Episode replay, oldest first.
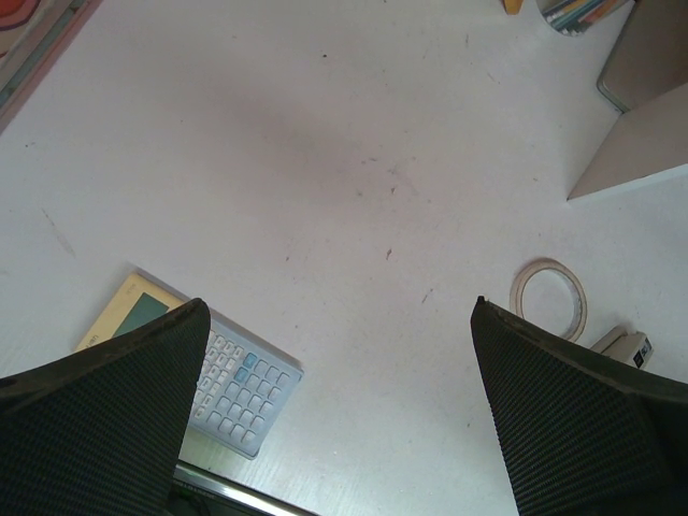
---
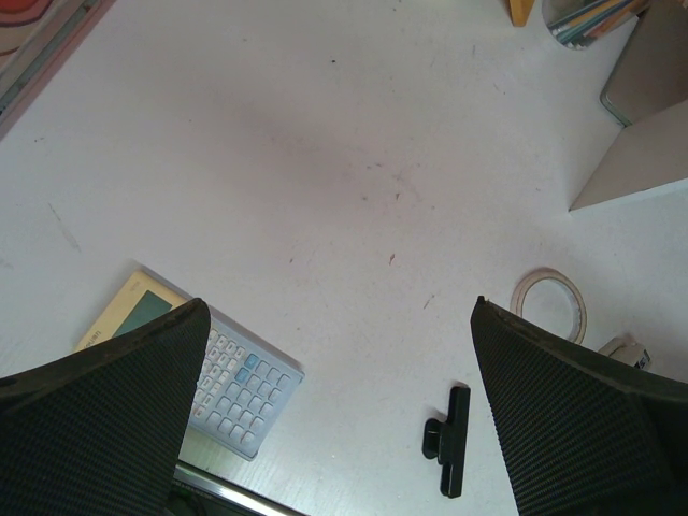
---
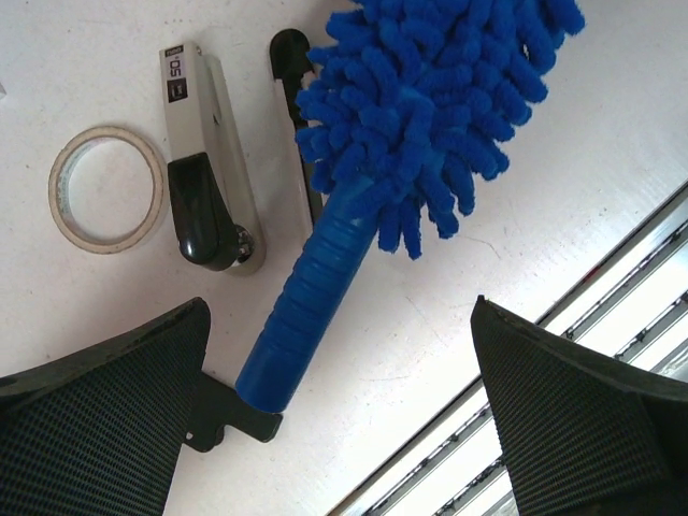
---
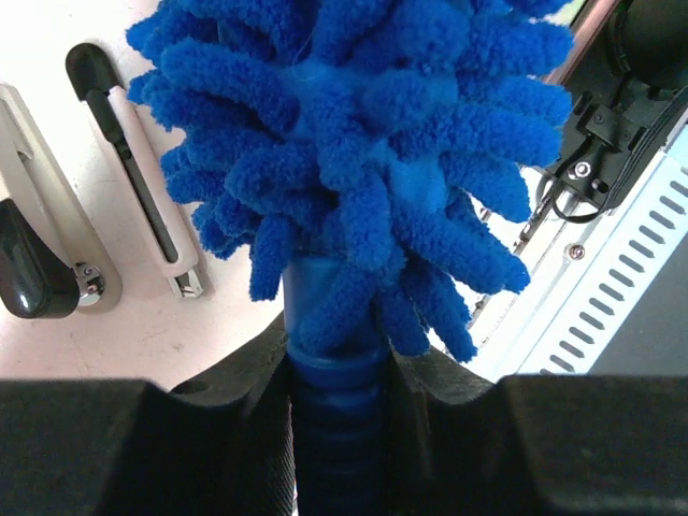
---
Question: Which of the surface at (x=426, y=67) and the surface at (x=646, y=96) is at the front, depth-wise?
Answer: the surface at (x=426, y=67)

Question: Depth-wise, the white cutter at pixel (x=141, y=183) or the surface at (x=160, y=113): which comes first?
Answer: the surface at (x=160, y=113)

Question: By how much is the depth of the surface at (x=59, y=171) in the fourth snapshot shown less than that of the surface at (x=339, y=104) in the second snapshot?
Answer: 14.3 centimeters

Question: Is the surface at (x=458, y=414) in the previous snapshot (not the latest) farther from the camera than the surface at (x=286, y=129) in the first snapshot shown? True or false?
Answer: false

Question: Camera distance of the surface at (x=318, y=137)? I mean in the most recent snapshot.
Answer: approx. 8.0 centimeters

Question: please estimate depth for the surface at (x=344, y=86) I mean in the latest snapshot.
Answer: approx. 7.8 centimeters

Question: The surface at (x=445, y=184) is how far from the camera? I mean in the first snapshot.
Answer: approx. 43.2 centimeters

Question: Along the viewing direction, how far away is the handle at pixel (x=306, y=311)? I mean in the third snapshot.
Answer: approx. 15.8 centimeters

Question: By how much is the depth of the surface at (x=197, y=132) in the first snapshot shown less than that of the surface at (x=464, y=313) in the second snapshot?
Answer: 5.6 centimeters

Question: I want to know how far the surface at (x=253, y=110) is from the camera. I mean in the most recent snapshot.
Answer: approx. 8.3 centimeters

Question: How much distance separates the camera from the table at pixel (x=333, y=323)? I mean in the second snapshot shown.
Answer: approx. 38.3 centimeters

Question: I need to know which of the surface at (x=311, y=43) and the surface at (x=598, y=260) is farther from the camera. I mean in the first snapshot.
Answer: the surface at (x=598, y=260)

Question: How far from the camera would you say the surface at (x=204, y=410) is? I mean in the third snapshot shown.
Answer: approx. 29.0 centimeters

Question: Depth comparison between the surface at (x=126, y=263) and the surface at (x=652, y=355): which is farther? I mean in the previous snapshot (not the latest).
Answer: the surface at (x=126, y=263)

